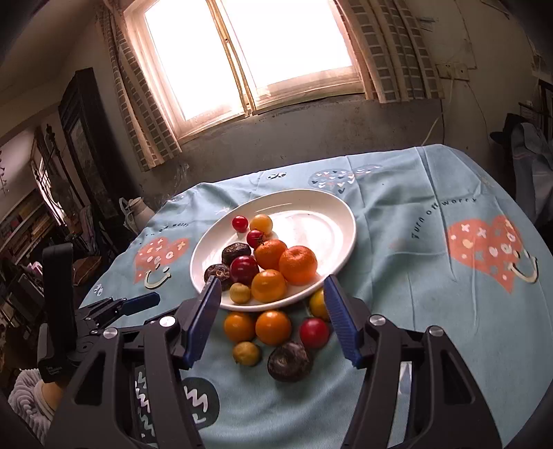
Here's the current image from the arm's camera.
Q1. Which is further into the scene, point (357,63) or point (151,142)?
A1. point (151,142)

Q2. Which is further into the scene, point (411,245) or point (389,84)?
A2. point (389,84)

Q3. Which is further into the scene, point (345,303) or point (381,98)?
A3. point (381,98)

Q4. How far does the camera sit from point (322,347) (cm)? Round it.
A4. roughly 18 centimetres

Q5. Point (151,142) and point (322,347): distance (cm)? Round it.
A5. roughly 126 centimetres

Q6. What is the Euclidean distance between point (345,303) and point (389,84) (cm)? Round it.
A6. roughly 78 centimetres

